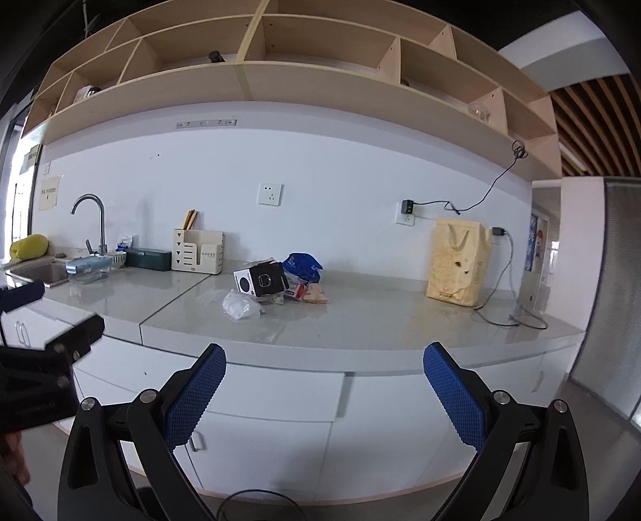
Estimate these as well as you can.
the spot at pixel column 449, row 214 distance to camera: 1.060 meters.
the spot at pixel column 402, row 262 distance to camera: 1.077 meters.
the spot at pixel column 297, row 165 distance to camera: 0.932 meters.
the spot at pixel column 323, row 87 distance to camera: 0.718 meters.
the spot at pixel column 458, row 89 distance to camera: 0.818 meters.
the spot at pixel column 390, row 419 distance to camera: 0.541 meters.
